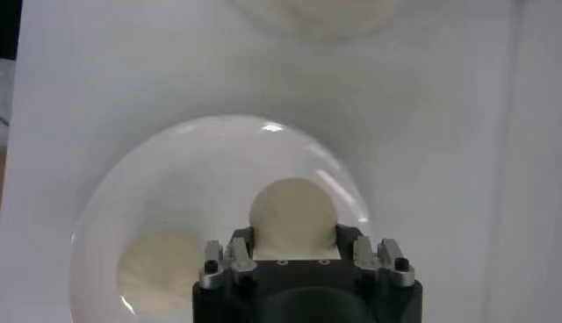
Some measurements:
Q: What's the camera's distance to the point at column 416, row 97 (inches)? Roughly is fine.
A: I'd say 15 inches.
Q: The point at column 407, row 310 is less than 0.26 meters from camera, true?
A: yes
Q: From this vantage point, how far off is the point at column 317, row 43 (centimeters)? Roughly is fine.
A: 34 centimeters.
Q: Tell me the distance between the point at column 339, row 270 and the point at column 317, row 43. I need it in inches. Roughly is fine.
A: Best guess: 11 inches.
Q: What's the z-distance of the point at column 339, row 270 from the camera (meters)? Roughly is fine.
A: 0.16 meters.
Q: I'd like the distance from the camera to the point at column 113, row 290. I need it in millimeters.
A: Depth: 288 millimeters.
